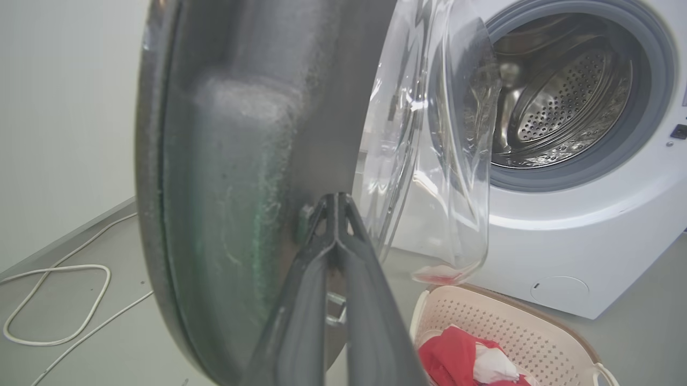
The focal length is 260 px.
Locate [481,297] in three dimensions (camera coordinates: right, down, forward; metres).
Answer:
(0.279, 0.227, 0.520)

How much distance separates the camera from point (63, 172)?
27.64 inches

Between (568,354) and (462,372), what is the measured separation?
200 millimetres

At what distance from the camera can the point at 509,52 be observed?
0.442 m

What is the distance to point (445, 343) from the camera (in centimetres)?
50.4

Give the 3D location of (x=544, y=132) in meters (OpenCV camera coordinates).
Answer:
(0.385, -0.098, 0.490)

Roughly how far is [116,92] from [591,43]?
107.1cm

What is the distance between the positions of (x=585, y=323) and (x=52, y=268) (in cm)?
144.8

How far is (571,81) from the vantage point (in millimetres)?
434

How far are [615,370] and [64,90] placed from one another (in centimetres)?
146.0

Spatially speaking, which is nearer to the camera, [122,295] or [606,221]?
[606,221]

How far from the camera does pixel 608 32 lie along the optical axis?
0.371 m

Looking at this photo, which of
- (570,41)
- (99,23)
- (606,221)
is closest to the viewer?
(570,41)

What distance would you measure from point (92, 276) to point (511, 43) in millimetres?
1112

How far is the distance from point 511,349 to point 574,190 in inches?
13.63

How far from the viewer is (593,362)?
1.326ft

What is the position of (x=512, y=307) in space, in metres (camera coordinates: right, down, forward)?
(0.330, 0.241, 0.500)

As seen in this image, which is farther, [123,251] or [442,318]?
[123,251]

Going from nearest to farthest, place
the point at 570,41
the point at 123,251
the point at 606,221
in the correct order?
the point at 570,41 < the point at 606,221 < the point at 123,251

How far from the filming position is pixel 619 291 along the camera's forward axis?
0.539 metres

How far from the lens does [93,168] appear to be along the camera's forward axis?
755mm

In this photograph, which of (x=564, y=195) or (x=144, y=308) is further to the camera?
(x=144, y=308)

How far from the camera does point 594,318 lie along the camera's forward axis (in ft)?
1.971
